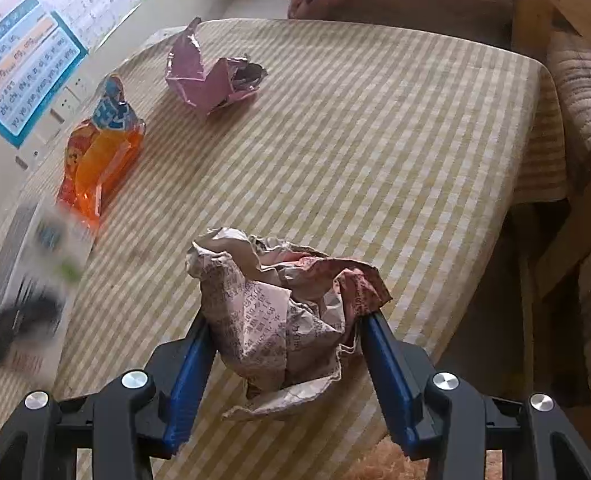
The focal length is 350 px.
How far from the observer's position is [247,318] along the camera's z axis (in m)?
0.106

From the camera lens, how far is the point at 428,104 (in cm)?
20.0

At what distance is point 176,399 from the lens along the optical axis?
0.239 ft

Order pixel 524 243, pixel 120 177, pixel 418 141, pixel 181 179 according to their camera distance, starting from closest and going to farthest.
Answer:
pixel 418 141, pixel 181 179, pixel 120 177, pixel 524 243

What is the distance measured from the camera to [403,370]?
0.081 m

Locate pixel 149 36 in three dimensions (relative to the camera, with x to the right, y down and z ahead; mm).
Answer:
(-555, -773, 1052)

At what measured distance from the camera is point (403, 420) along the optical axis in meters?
0.069

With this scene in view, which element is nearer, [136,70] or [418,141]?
[418,141]

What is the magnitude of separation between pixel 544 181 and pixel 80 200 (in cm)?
38.2

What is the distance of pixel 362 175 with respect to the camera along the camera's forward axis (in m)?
0.188

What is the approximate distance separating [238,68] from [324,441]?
24.4 centimetres

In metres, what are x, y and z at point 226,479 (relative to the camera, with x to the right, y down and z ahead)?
(-0.032, 0.113, 0.131)

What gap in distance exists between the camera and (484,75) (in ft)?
0.643

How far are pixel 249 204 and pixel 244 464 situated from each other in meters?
0.145

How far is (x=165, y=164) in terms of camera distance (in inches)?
10.09

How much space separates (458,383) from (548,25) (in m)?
0.357

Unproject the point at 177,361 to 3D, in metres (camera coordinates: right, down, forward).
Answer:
(-0.032, 0.033, 0.087)

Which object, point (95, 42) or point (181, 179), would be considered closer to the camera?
point (181, 179)

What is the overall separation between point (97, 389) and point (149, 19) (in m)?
1.347

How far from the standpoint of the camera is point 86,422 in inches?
2.46

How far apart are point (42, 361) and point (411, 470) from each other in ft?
0.653

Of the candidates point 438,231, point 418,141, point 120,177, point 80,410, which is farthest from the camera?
point 120,177

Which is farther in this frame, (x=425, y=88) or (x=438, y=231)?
(x=425, y=88)
